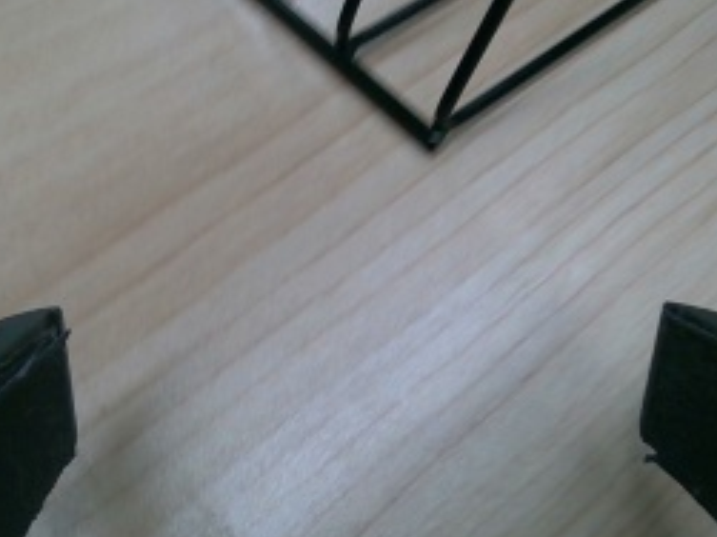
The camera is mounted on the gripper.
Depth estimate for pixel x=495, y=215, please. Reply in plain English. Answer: Looking through the camera, pixel x=495, y=215 is about 133 millimetres away.
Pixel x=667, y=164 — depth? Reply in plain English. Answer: The camera sees pixel x=667, y=164 at a depth of 141 millimetres.
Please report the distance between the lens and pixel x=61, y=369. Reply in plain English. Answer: Measured from the camera, pixel x=61, y=369 is 80 millimetres away.
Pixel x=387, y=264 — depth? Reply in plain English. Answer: Relative to the camera, pixel x=387, y=264 sits at a depth of 127 millimetres.
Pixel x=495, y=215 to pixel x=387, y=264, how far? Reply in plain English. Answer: Measured in 3D, the distance from pixel x=495, y=215 to pixel x=387, y=264 is 26 millimetres.
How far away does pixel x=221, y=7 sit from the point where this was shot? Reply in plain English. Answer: The camera sees pixel x=221, y=7 at a depth of 160 millimetres.
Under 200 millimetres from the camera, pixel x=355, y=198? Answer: yes
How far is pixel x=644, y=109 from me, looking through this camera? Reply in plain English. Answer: Relative to the camera, pixel x=644, y=109 sits at a depth of 148 millimetres.
